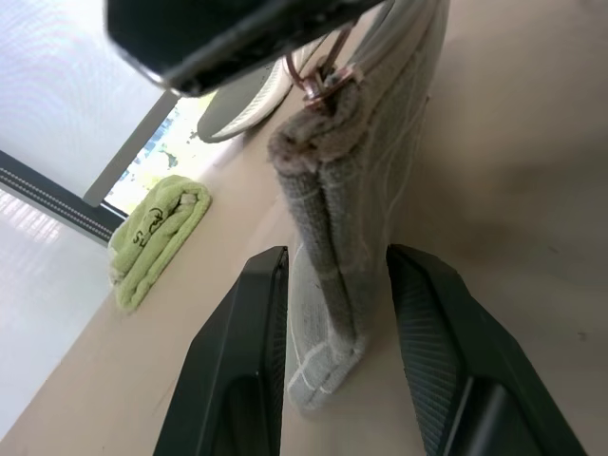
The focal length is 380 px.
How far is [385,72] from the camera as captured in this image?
0.224ft

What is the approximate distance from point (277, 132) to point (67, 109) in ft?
2.53

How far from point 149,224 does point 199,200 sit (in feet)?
0.20

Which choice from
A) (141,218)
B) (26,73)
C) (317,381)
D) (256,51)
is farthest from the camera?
(26,73)

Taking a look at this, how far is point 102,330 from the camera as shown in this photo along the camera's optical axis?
18.48 inches

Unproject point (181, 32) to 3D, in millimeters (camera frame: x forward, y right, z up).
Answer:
(52, -17, 28)

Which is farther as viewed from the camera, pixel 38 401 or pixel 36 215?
pixel 36 215

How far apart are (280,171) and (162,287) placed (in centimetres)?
35.6

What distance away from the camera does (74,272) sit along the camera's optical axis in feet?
2.36

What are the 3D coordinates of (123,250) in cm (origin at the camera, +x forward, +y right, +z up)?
(41.2, -20.0, -2.4)

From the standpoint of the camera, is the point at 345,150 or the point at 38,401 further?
the point at 38,401

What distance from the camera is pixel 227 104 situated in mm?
447

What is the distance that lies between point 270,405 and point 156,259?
38.2cm

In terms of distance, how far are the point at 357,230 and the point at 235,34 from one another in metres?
0.04

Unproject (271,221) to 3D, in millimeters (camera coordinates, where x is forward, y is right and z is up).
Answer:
(268, -23, 5)

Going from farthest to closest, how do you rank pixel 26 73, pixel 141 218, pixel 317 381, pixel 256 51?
1. pixel 26 73
2. pixel 141 218
3. pixel 317 381
4. pixel 256 51

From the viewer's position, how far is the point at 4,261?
0.67 meters

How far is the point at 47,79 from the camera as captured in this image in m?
0.65

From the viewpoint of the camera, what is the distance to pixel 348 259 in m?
0.07

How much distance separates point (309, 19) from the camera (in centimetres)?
5.4

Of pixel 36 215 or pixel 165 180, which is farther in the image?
pixel 36 215

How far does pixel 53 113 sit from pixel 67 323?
0.39m

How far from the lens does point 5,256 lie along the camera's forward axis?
0.67 metres
